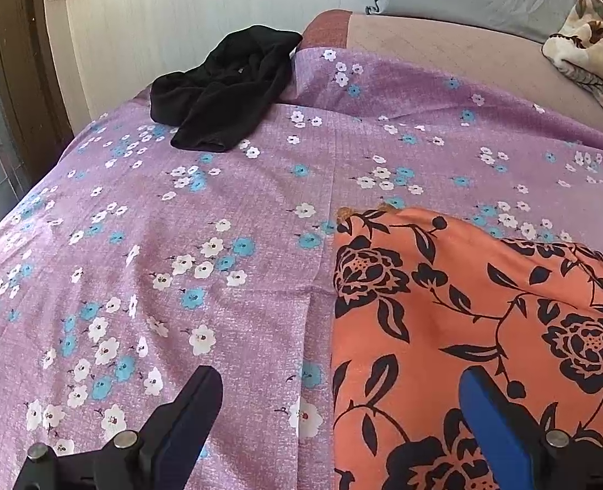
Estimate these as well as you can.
Q: Could you work out the distance between the crumpled black garment at [230, 87] and the purple flowered bedsheet at [147, 285], in cm? No need to be exact.
A: Around 40 centimeters, point to point.
Q: Could you work out the distance between the point at [119, 423] and the point at [389, 369], in cm? No need to be exact.
A: Around 18 centimeters, point to point.
Q: Could you work out the distance between the point at [464, 300] and the point at [361, 221], in cm? No need to be exact.
A: Around 10 centimeters, point to point.
Q: Could you work out the distance between the point at [577, 183] and the point at [379, 467], in cm? No need to be exact.
A: Around 53 centimeters, point to point.
Q: From the camera, how far is the crumpled black garment at [230, 87], in cm? No need to be exact.
A: Around 54 centimeters.
Q: the depth at the purple flowered bedsheet at [147, 285], in cm? No need to be exact.
A: Looks like 29 centimeters.
